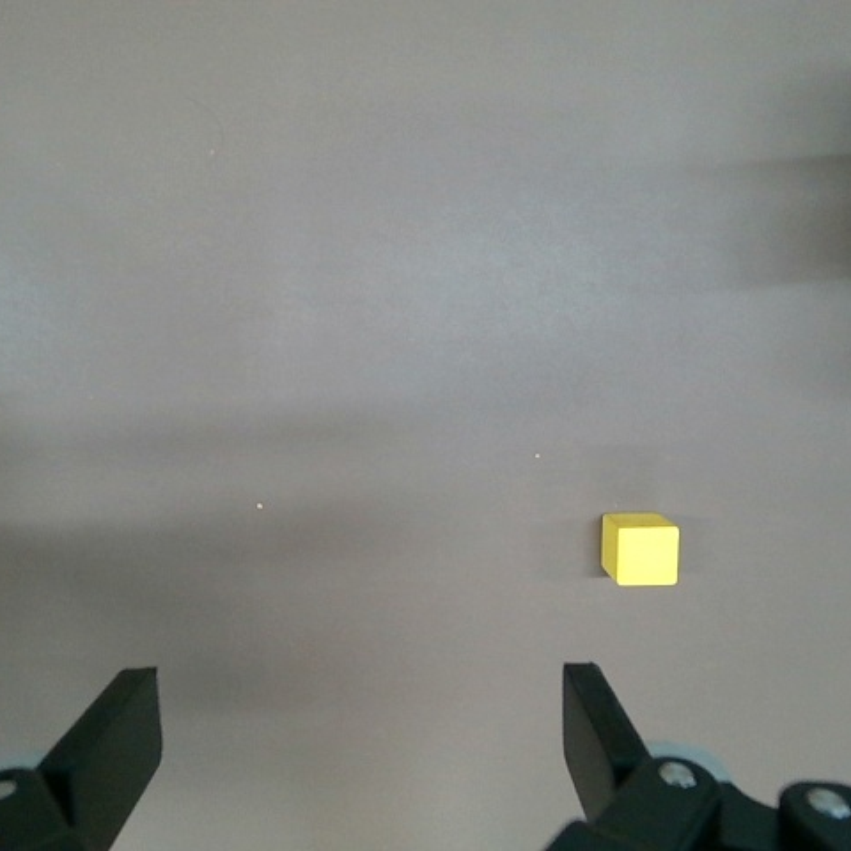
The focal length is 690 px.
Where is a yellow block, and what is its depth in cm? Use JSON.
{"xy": [640, 541], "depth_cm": 55.9}
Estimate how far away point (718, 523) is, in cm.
60.5
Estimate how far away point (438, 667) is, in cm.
62.4
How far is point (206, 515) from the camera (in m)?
0.606
